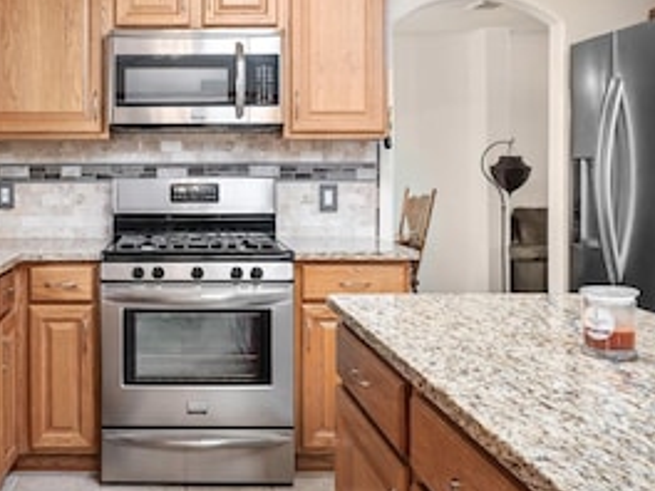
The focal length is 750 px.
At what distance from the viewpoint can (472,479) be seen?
1162mm

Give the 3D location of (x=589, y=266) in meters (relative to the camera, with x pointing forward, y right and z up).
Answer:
(3.78, 1.16, -0.08)

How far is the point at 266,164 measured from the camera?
3.82m

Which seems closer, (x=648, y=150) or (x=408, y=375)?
(x=408, y=375)

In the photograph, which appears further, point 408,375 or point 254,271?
point 254,271

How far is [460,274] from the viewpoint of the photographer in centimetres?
702

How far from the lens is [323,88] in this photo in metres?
3.53

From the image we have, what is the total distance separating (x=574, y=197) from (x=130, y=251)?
220 cm

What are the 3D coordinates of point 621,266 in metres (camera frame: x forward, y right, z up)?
(3.57, 1.23, -0.08)

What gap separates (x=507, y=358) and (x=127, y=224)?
2585 millimetres

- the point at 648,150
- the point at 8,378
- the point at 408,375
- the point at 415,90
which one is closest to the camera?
the point at 408,375

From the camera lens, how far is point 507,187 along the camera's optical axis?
263 inches

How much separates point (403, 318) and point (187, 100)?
1960mm

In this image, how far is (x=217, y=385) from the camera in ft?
10.4

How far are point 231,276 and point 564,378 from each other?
197 cm

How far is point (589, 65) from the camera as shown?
381 cm

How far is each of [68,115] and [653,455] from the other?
9.60ft

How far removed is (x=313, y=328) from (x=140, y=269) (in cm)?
79

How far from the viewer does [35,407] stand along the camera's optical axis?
10.1 feet

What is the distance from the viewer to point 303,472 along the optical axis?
3.36 m

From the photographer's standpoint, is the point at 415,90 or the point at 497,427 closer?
the point at 497,427

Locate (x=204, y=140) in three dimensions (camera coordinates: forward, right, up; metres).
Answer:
(3.75, -0.63, 0.54)

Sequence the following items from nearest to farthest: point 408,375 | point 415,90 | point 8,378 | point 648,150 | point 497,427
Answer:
point 497,427 < point 408,375 < point 8,378 < point 648,150 < point 415,90
